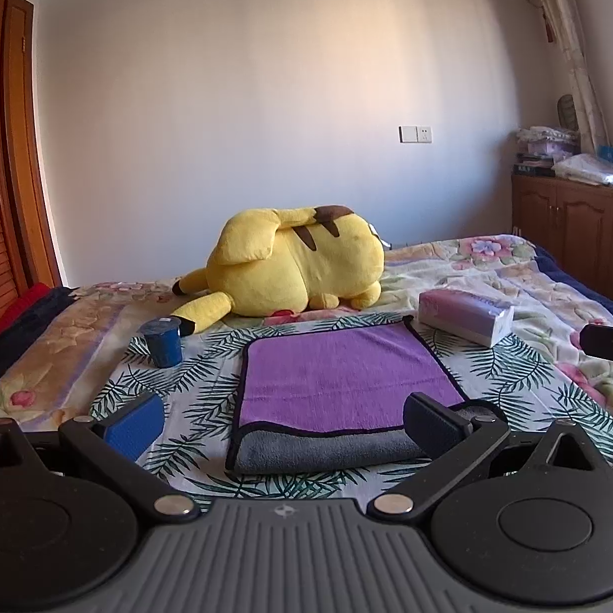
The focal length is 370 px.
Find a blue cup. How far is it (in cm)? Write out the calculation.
Location: (162, 334)
Edge pixels: (155, 319), (178, 364)
Span in the image = √((178 - 155)² + (364 - 319)²) = 51 px
Physical span ≈ 7.9 cm
Depth = focal length × physical span / span in the image = 370 × 7.9 / 51 = 57.3 cm
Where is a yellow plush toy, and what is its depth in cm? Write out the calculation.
Location: (273, 260)
Edge pixels: (267, 209), (282, 310)
Span in the image = √((282 - 267)² + (310 - 209)²) = 102 px
Physical span ≈ 21.0 cm
Depth = focal length × physical span / span in the image = 370 × 21.0 / 102 = 76.2 cm
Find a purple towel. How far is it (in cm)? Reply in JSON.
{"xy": [320, 399], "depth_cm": 44.6}
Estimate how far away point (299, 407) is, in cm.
43.9
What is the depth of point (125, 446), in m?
0.107
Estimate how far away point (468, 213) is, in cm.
173.0
